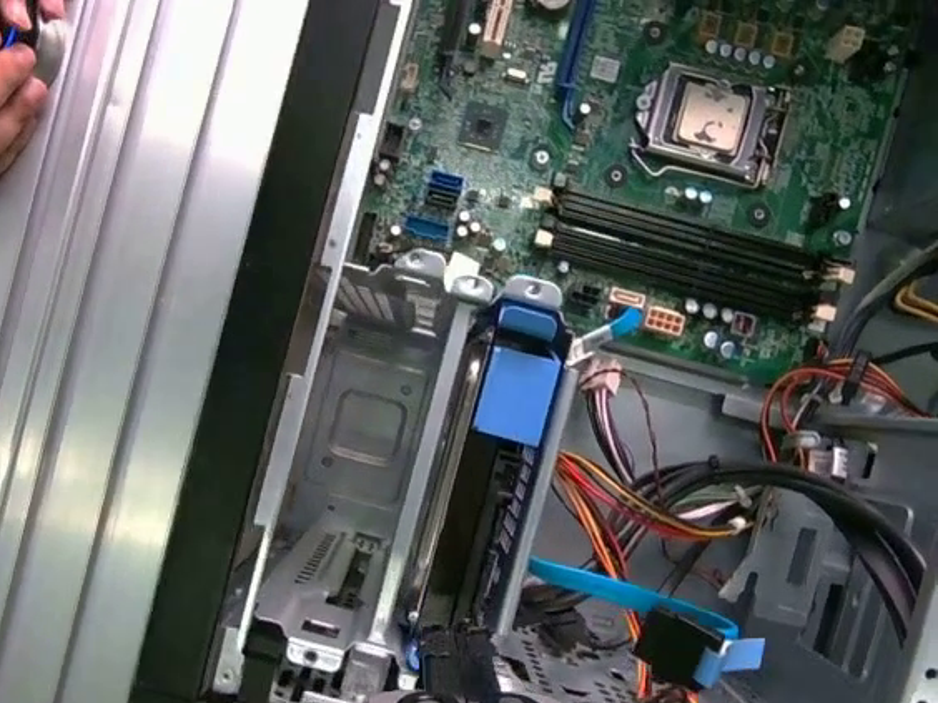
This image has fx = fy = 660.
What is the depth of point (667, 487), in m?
0.30
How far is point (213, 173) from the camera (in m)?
0.36
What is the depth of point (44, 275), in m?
0.36
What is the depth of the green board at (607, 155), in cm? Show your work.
Physical size ≈ 24.6 cm
Opposite edges: (401, 155), (880, 155)
Size in the image = 880 - 401 = 479 px
Depth = focal length * physical size / size in the image = 660 * 24.6 / 479 = 33.9 cm
